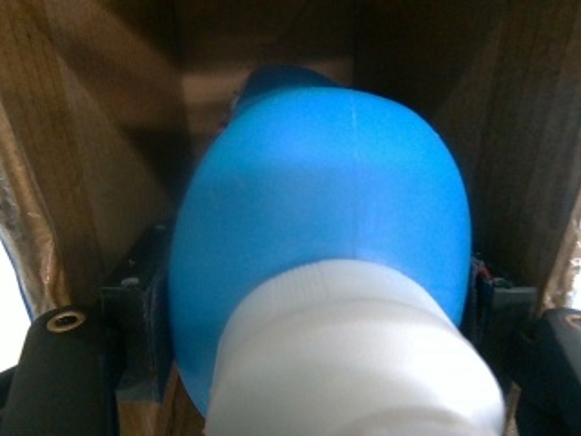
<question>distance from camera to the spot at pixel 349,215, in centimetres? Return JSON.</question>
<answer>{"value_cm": 6.5}</answer>
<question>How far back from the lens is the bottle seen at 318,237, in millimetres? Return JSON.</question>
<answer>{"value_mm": 66}</answer>
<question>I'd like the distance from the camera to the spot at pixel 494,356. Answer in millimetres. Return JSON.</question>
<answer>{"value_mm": 74}</answer>
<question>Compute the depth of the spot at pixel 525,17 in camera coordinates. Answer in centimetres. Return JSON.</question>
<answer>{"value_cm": 8.0}</answer>
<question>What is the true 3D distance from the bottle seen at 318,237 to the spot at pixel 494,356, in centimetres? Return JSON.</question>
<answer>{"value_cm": 4.0}</answer>
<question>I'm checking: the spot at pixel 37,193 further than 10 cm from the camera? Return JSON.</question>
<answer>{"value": false}</answer>
